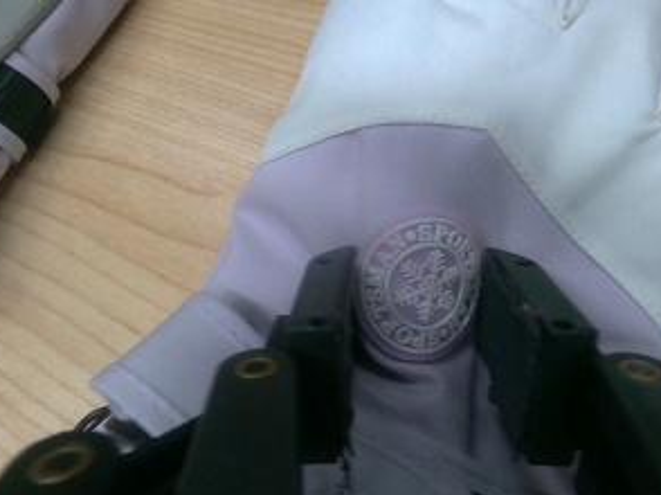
quick one: in the image, would the glove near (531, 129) go down or up to get to the round snowflake badge? Return JSON.

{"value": "down"}

The glove is the target. Which way does the round snowflake badge have to move in the image to reach it, right or left? Return JSON.

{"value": "right"}

Estimate the width of the round snowflake badge: is it above 10 mm? Return JSON.

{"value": true}

